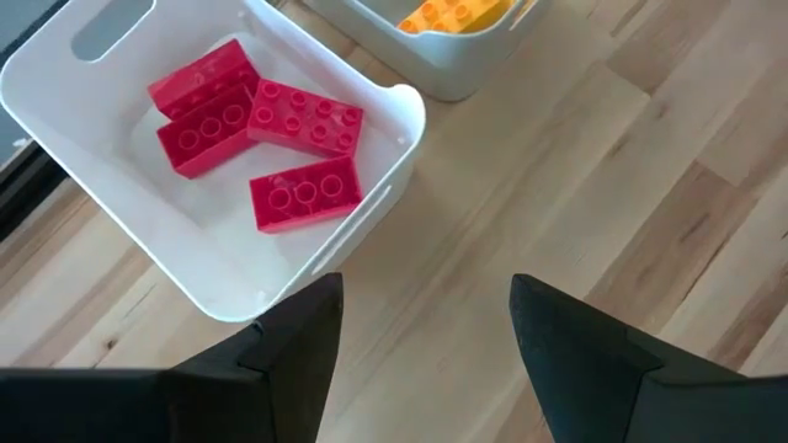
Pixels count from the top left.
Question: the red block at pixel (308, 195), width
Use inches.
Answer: Approximately 1.4 inches

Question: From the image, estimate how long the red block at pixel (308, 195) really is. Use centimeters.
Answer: Approximately 6.6 centimeters

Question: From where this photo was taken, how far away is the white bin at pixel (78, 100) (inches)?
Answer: Approximately 9.8 inches

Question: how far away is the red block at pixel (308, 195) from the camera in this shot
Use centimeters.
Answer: Approximately 24.6 centimeters

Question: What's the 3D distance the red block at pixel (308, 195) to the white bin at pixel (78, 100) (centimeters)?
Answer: Approximately 15.8 centimeters

